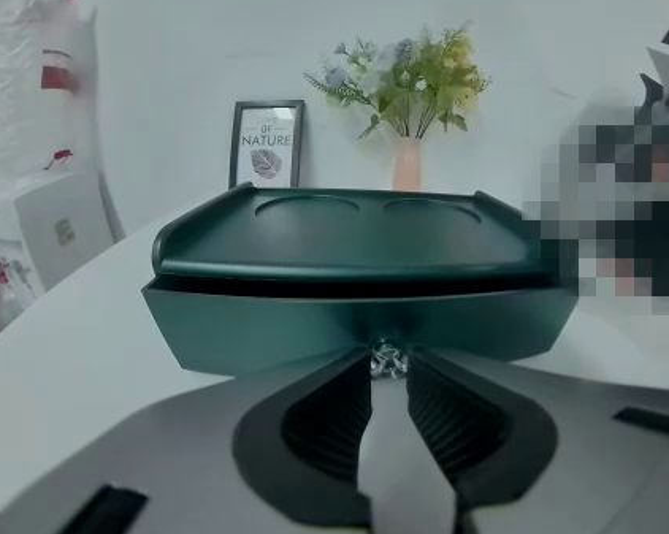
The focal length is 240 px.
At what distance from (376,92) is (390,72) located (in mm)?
44

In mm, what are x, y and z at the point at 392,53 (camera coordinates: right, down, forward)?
(72, -310, 257)

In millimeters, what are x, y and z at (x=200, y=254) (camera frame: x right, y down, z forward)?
(-71, -5, 123)

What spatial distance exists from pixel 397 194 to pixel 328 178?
335mm

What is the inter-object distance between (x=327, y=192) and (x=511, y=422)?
210 millimetres

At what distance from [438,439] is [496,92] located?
0.632 m

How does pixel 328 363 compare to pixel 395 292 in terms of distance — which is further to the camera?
pixel 395 292

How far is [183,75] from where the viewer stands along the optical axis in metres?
0.419

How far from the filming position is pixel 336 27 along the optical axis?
13.72 inches

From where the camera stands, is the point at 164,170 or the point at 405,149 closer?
the point at 405,149

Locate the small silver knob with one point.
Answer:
(384,363)

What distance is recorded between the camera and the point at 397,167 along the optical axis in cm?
42.1

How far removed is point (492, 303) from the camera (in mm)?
109

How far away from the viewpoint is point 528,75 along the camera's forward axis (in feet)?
1.088

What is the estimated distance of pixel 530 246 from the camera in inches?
4.96

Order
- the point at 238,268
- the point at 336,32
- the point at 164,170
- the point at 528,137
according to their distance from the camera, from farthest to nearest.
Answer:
the point at 164,170, the point at 528,137, the point at 336,32, the point at 238,268

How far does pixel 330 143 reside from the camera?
0.478 metres

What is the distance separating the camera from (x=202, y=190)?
556mm
